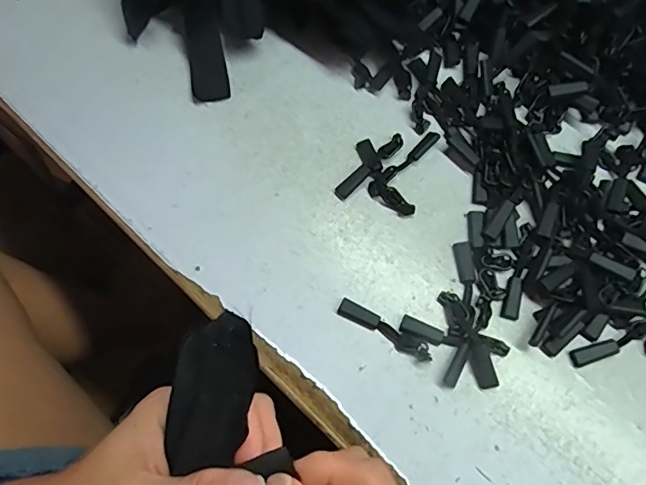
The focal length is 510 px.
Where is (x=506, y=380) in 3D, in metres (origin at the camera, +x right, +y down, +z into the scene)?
(0.099, 0.074, 0.275)

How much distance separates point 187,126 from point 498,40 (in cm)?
21.2

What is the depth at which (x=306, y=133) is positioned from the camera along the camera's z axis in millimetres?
329

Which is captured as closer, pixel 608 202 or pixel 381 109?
pixel 608 202

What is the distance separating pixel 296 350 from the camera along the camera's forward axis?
28.1cm

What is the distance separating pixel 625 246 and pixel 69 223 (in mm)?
618

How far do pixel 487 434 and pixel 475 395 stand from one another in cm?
2.0

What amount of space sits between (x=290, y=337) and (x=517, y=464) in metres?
0.134

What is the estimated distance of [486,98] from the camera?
0.331 metres

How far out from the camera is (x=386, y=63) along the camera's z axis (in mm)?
342

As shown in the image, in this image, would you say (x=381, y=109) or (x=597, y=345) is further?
(x=381, y=109)

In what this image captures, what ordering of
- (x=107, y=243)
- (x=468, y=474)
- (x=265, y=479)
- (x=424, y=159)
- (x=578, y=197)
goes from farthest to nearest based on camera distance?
(x=107, y=243) > (x=424, y=159) > (x=578, y=197) > (x=468, y=474) > (x=265, y=479)

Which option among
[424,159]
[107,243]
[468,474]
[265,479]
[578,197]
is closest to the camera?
[265,479]

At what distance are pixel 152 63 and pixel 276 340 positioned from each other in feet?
0.694

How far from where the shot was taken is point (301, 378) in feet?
0.911

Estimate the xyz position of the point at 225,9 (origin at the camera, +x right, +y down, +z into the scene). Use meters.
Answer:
(-0.064, -0.153, 0.329)

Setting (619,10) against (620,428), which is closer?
(620,428)

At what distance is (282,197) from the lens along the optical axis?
31.4cm

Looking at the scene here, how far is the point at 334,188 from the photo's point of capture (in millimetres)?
315

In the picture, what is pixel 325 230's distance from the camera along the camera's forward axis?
30.6 centimetres

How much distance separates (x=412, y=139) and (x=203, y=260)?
151mm

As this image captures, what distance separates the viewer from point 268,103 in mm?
338

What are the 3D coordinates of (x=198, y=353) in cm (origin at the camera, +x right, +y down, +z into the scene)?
(-5.2, 4.6, 21.0)
